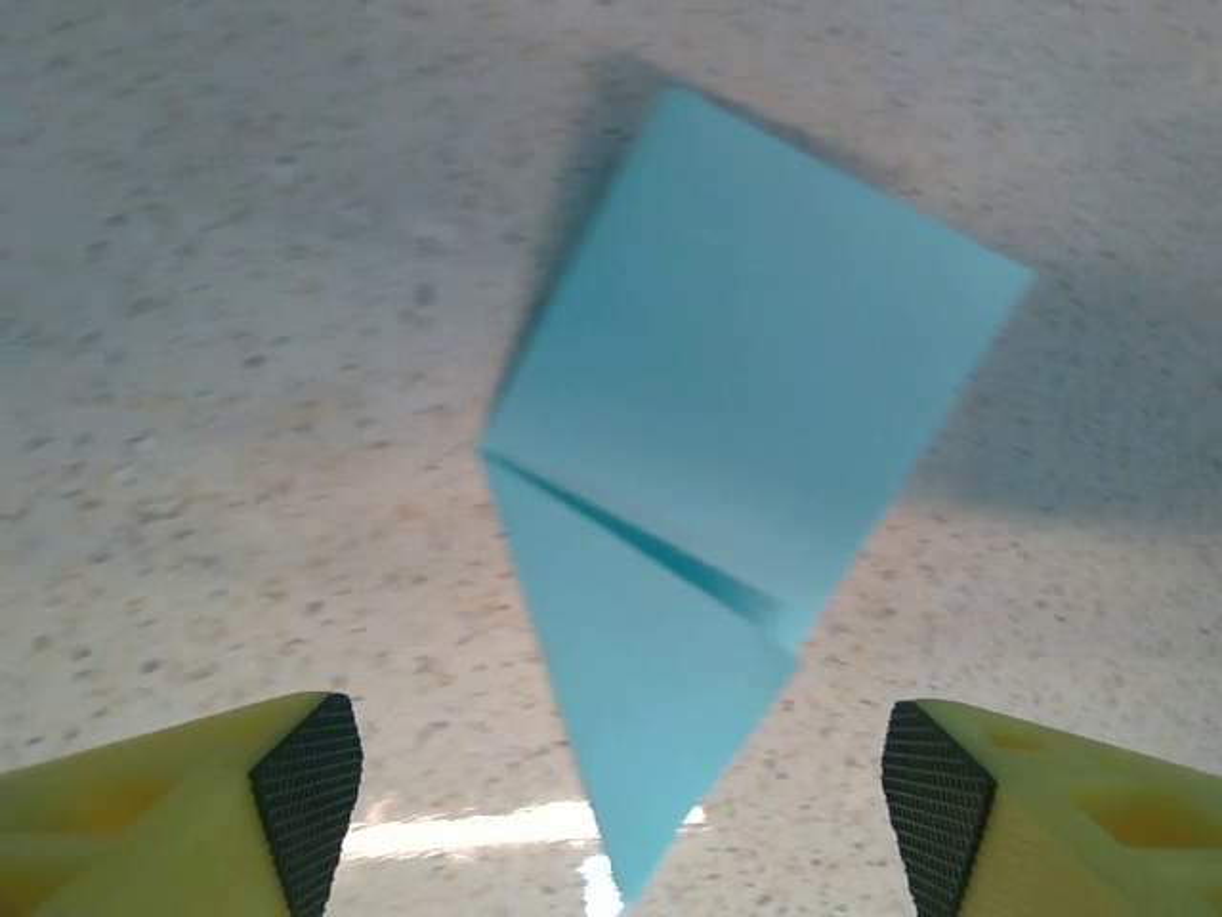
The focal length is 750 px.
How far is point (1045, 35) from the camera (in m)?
0.253
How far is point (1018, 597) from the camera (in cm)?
25.9
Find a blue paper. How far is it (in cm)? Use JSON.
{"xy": [757, 342], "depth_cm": 17.7}
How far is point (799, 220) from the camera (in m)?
0.171
